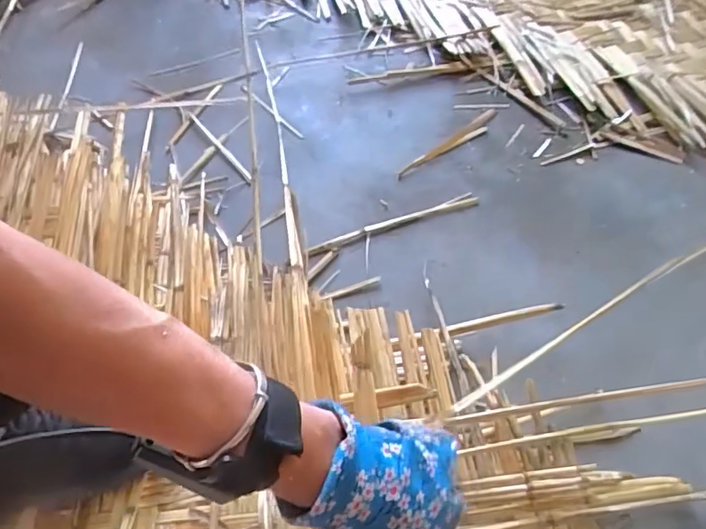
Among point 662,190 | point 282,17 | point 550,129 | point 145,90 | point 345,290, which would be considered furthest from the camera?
point 282,17

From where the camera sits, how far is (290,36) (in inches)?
32.81

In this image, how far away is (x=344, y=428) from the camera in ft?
1.047

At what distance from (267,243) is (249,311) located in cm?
11.2

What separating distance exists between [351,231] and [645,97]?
0.423 meters

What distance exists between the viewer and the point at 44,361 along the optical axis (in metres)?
0.247

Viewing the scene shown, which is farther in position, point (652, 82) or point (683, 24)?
point (683, 24)

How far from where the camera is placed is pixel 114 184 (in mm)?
611

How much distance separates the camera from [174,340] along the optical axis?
0.274m

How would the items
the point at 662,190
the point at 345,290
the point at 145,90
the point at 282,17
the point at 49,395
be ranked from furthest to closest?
the point at 282,17
the point at 145,90
the point at 662,190
the point at 345,290
the point at 49,395

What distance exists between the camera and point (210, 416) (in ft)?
0.918

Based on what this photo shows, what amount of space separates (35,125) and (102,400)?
56.6 cm

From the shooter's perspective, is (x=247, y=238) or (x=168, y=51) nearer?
(x=247, y=238)

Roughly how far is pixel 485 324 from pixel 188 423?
321 mm

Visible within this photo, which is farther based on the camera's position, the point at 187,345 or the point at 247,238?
the point at 247,238

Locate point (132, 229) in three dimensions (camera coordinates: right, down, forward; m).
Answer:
(-0.234, -0.037, 0.595)

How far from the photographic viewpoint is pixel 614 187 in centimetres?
64.0

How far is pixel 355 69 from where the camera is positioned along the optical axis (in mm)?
775

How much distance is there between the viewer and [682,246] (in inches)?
22.57

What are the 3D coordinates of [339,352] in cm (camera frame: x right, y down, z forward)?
(-1.2, 8.2, 51.8)

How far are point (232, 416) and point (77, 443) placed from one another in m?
0.213

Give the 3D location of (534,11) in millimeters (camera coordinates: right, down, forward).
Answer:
(269, -377, 832)

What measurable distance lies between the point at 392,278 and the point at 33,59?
0.679 metres
